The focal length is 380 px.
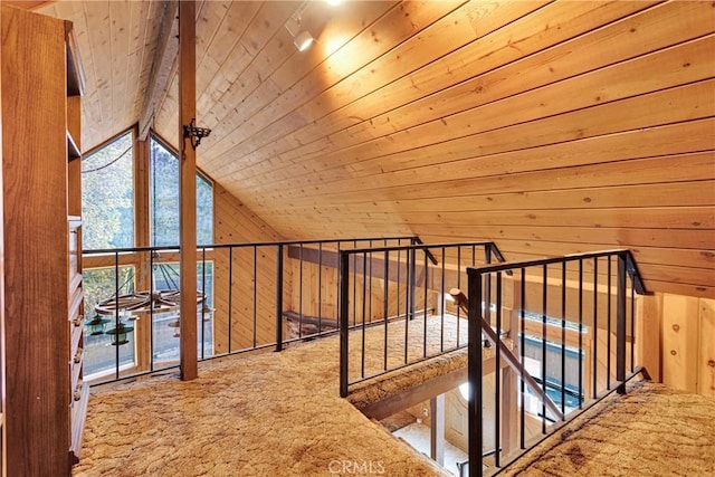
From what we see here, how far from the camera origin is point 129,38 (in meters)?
2.59

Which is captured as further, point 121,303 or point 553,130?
point 121,303

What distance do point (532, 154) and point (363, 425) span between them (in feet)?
5.78

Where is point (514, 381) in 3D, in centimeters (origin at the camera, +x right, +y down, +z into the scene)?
(155, 141, 371)

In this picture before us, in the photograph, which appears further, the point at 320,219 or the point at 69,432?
the point at 320,219

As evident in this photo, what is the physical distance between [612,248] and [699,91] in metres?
1.25

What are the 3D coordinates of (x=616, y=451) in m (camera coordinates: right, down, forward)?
(1.21, 0.99, 1.75)

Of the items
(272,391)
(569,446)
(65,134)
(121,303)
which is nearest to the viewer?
(65,134)

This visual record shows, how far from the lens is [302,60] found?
8.23ft

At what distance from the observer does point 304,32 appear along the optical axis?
6.58 feet

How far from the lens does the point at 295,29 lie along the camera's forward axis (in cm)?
220

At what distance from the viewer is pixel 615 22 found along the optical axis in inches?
55.4

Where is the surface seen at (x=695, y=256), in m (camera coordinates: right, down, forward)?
(1.92, 0.10, 2.13)

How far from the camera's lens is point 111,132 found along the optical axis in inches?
200

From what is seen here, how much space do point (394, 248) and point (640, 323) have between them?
190 cm

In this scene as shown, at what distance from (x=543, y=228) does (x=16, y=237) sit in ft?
9.47

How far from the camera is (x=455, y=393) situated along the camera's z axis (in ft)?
18.0

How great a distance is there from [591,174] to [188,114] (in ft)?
7.84

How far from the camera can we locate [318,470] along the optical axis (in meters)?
1.60

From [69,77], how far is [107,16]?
70 centimetres

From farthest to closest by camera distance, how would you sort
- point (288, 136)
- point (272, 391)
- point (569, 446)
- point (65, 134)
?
point (288, 136) → point (272, 391) → point (569, 446) → point (65, 134)

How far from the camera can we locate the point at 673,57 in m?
1.40

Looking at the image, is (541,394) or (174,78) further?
(174,78)
